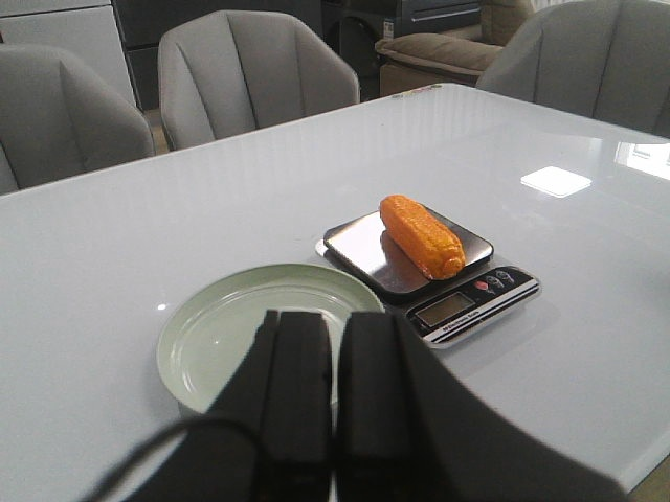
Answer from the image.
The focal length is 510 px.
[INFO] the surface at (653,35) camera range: 104.3 centimetres
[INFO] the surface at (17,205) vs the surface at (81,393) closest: The surface at (81,393)
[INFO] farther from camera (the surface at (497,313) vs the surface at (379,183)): The surface at (379,183)
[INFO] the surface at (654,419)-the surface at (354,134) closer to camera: The surface at (654,419)
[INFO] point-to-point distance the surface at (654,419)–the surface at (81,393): 45.0 centimetres
